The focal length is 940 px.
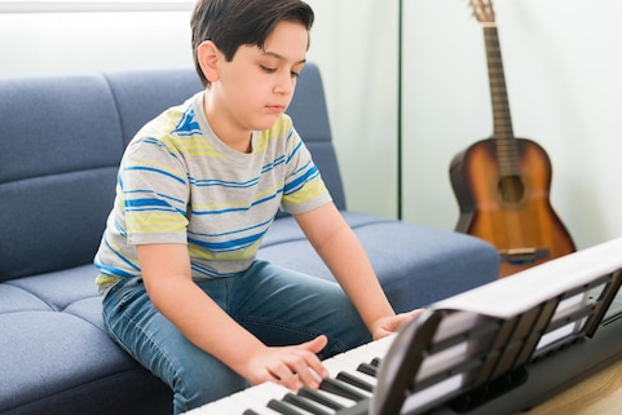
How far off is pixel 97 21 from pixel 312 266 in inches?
38.1

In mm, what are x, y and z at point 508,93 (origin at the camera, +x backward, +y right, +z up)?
(-3074, 648, 373)

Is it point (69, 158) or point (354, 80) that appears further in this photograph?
point (354, 80)

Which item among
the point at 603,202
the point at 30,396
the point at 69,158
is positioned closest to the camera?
the point at 30,396

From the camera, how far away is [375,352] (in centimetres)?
133

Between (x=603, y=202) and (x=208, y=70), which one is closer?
(x=208, y=70)

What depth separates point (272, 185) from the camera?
1730mm

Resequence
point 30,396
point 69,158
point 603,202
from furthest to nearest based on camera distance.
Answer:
1. point 603,202
2. point 69,158
3. point 30,396

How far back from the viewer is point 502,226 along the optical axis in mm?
2792

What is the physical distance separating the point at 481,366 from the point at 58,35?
1.80 m

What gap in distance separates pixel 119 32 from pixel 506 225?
1.25 m

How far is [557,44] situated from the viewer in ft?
9.53

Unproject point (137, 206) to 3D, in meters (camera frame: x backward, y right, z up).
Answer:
(-1.53, -0.28, 0.00)

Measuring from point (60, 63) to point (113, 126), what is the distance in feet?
1.04

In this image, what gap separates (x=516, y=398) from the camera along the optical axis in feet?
3.79

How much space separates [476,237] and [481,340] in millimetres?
1762

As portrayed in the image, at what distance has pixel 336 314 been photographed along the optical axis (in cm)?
171

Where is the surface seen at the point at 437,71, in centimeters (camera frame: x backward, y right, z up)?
(-327, 44, 47)

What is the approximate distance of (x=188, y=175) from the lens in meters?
1.61

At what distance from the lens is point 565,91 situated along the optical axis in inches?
114

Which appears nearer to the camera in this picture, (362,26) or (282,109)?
(282,109)

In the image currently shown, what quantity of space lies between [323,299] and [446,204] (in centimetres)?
167

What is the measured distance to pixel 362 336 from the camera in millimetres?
1706
